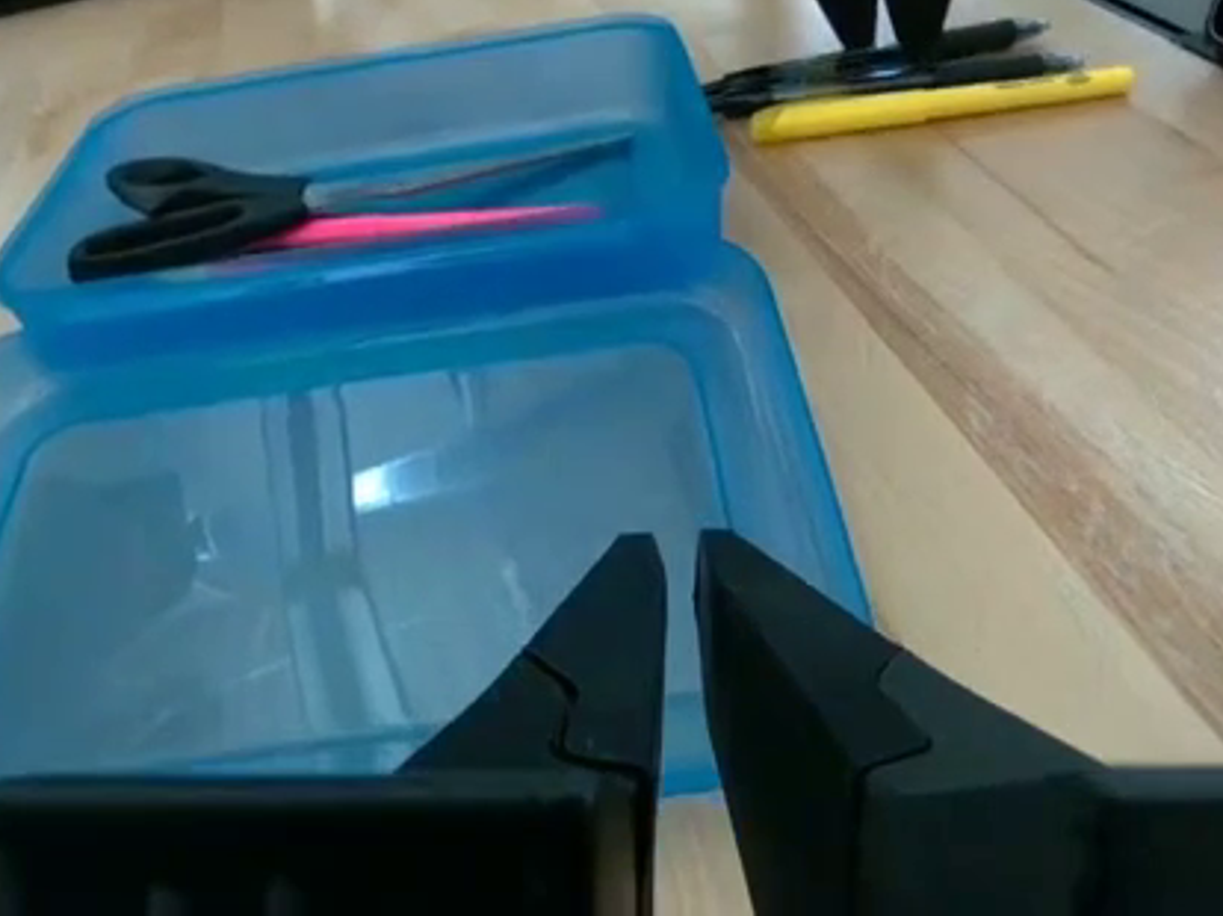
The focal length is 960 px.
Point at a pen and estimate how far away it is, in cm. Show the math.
Location: (802, 119)
Opposite edges: (750, 126), (1131, 79)
Apparent size = sqrt((1131 - 750)^2 + (126 - 79)^2) = 384 px
Physical size ≈ 13.4 cm
Depth = focal length * physical size / apparent size = 960 * 13.4 / 384 = 33.5 cm
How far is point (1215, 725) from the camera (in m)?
0.171
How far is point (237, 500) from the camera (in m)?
0.242
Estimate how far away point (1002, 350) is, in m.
0.249
